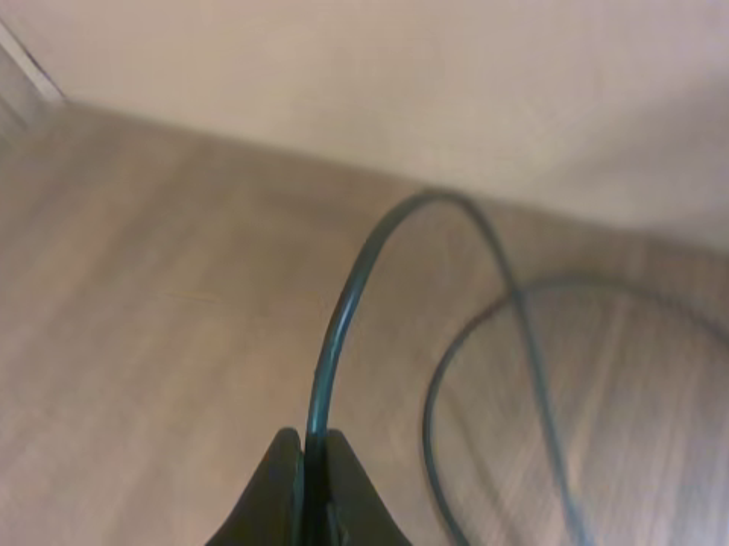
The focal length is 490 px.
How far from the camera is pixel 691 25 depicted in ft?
0.56

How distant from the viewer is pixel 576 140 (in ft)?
0.75

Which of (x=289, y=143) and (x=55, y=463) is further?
(x=289, y=143)

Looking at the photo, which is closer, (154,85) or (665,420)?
(665,420)

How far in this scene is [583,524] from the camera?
0.20 m

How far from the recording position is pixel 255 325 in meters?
0.28

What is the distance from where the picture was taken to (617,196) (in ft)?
0.81

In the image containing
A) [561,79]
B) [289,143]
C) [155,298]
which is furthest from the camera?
[289,143]

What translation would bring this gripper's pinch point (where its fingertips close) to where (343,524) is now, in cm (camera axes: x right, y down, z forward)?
(0.8, -0.5, -3.6)

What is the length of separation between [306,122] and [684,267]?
219 millimetres

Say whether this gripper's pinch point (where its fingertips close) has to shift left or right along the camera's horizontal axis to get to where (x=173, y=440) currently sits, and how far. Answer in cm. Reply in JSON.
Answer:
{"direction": "left", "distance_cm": 9.0}

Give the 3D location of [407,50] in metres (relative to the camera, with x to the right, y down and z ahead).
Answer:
(0.019, -0.100, 0.224)

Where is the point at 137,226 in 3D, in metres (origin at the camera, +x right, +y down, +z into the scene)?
(-0.165, -0.034, 0.341)

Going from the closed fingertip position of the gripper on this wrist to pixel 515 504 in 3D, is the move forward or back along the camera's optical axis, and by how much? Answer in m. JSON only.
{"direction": "forward", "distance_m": 0.117}

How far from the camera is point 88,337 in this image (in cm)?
29.6

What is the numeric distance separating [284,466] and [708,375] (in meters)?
0.22

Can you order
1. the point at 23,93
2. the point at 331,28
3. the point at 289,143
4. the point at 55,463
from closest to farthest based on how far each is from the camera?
the point at 331,28 < the point at 55,463 < the point at 289,143 < the point at 23,93

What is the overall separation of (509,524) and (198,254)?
232 millimetres

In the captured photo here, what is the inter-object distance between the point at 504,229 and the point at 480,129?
0.203ft

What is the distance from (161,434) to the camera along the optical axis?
253 mm

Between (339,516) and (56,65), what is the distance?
1.523ft

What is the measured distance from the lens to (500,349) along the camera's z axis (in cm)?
24.8

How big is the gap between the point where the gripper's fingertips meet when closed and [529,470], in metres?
0.15

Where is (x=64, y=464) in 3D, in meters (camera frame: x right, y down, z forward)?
(-0.164, 0.105, 0.252)

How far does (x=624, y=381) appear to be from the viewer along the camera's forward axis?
0.23 meters

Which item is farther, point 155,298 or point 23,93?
point 23,93

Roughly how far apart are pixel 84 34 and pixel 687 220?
385 mm
